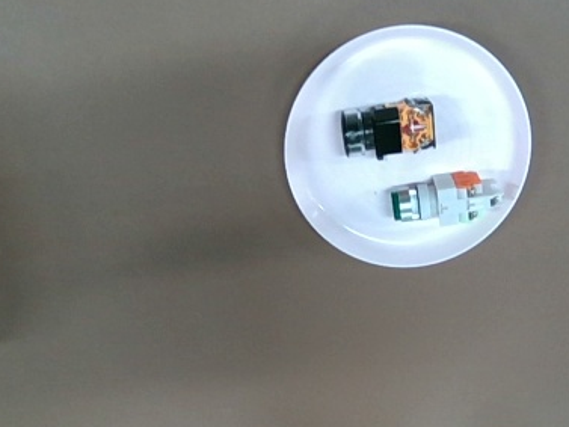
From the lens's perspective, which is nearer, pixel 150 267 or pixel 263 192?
pixel 263 192

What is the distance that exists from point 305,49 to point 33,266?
0.299m

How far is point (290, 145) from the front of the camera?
0.447 m

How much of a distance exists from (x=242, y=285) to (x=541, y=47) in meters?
0.303

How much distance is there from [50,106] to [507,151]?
1.151ft

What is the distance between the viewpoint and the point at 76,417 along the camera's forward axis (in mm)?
585

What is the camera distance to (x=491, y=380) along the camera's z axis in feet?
1.696

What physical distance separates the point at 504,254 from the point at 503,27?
178 millimetres

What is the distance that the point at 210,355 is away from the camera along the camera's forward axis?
54.1 centimetres

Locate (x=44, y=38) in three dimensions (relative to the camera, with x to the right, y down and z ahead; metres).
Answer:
(-0.173, -0.126, 0.459)

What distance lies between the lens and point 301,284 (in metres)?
0.504

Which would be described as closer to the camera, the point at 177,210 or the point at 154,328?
the point at 177,210

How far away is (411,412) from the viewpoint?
0.539 metres

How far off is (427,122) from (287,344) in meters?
0.237

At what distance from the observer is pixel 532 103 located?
16.89 inches

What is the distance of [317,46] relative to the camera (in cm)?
43.6

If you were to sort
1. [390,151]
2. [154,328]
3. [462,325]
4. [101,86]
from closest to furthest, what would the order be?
[390,151]
[101,86]
[462,325]
[154,328]

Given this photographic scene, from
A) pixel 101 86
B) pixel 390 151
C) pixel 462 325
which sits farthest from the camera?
pixel 462 325

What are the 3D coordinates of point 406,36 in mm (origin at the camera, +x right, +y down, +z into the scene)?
(87, -125, 420)

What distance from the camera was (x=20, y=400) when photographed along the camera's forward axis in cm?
58.4

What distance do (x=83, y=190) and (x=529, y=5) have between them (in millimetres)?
368

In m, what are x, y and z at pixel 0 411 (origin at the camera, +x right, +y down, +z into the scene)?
(-0.280, 0.196, 0.592)

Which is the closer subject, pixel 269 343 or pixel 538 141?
pixel 538 141
